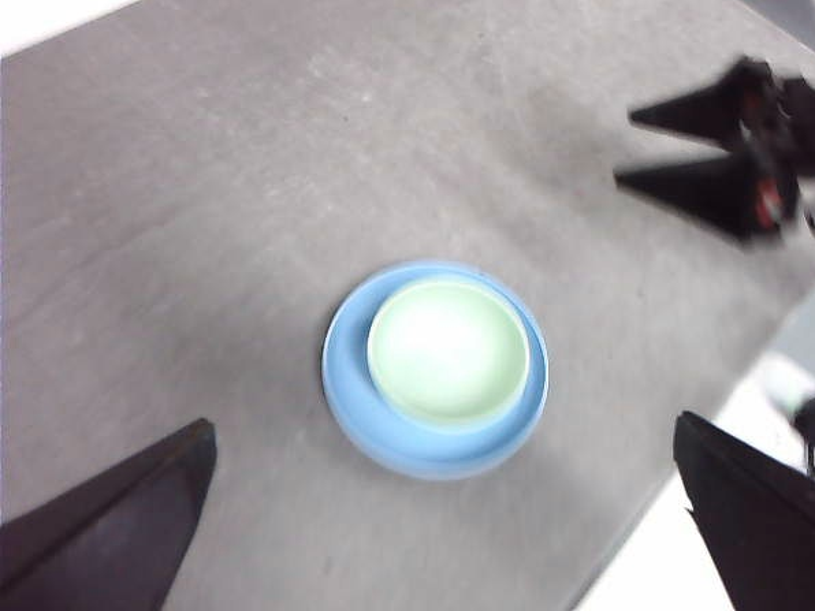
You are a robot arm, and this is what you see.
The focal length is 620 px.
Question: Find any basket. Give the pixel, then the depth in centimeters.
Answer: This photo doesn't show any basket.

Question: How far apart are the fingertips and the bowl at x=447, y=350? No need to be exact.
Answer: 44 cm

